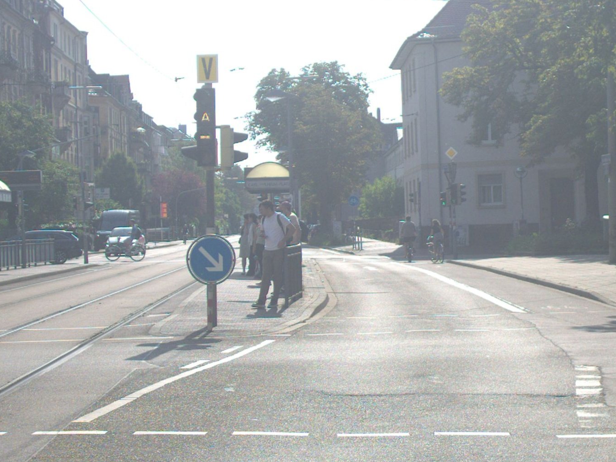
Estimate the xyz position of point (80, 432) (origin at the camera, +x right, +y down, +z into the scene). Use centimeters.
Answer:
(-161, 142, 1112)

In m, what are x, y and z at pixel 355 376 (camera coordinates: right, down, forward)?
(0.46, 1.39, 15.09)

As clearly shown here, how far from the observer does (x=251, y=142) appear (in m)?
21.8

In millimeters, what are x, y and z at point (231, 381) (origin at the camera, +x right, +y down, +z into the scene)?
(-711, 1392, 14590)

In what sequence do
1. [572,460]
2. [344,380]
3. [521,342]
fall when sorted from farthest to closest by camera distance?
[521,342], [344,380], [572,460]

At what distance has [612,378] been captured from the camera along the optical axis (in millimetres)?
14517

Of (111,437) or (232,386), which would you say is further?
(232,386)

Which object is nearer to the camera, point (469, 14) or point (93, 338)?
point (93, 338)

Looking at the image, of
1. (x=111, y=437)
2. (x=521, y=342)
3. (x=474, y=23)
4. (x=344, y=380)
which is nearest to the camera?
(x=111, y=437)

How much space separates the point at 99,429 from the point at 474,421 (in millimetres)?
2766

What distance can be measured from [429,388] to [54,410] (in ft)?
10.7

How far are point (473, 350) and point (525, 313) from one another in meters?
7.97

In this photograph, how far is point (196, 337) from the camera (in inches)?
794

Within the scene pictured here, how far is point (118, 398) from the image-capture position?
1327cm

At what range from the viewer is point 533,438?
10747 mm

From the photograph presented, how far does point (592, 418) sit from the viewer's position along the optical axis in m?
11.7

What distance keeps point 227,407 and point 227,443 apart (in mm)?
2038

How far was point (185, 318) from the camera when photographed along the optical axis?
23.1 meters

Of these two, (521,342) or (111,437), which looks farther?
(521,342)

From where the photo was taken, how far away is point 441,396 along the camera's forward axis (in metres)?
13.3

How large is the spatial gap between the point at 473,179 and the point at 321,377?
62119mm

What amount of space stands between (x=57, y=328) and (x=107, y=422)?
11.2m

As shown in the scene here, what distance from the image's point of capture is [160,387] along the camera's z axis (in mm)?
14063
